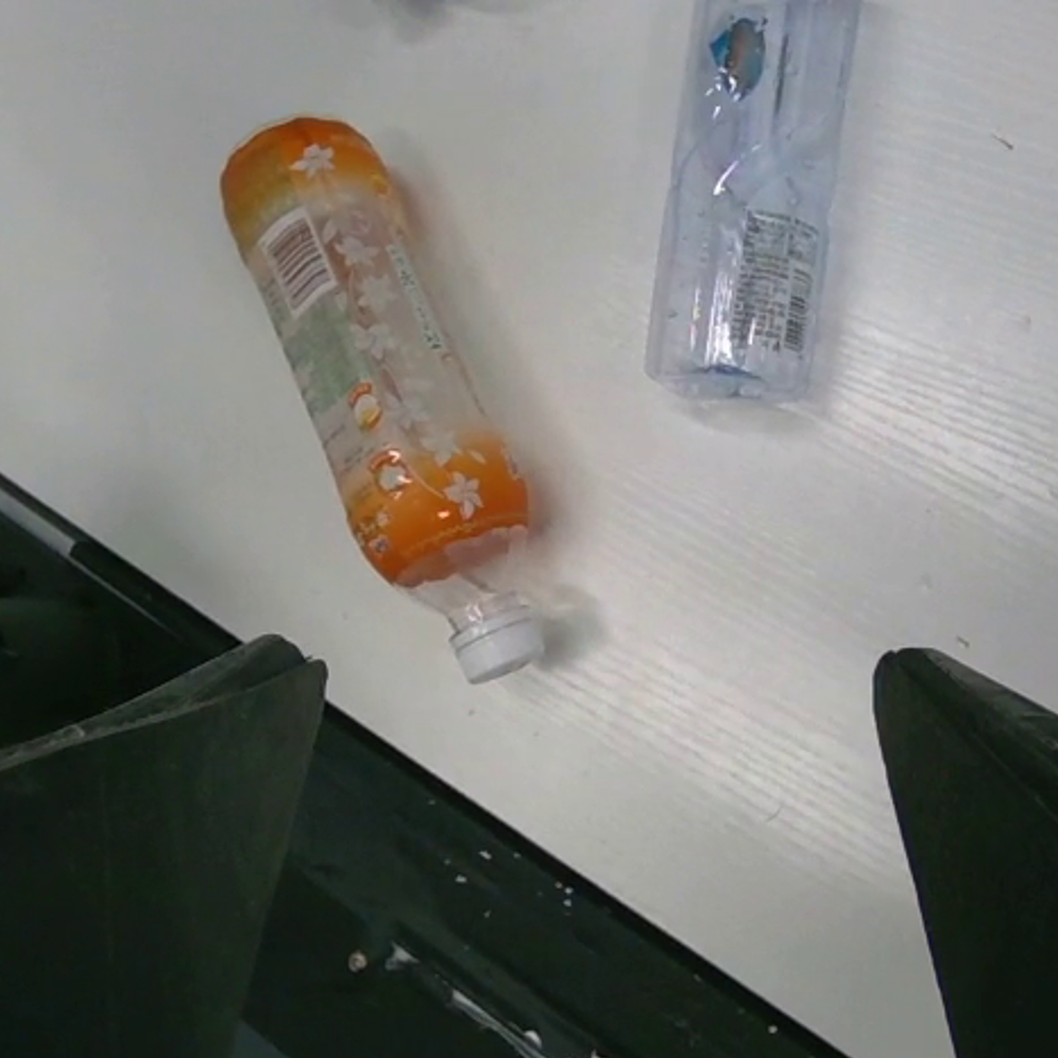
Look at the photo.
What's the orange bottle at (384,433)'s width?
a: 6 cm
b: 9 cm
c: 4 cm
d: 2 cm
a
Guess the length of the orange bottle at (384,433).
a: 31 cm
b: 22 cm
b
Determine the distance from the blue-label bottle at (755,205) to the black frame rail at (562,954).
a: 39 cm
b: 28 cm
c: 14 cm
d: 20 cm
b
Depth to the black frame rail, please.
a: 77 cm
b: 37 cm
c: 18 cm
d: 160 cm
b
